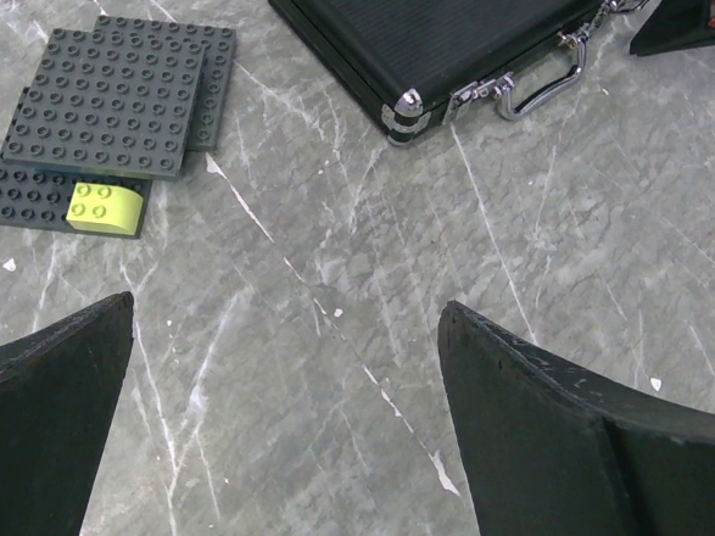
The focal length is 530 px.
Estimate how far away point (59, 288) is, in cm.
40.4
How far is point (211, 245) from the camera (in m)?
0.420
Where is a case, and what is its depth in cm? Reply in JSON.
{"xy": [423, 24], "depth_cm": 42.2}
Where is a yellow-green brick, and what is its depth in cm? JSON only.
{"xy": [104, 212], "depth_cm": 39.5}
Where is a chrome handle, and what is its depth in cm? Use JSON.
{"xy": [513, 112], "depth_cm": 46.2}
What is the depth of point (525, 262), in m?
0.423
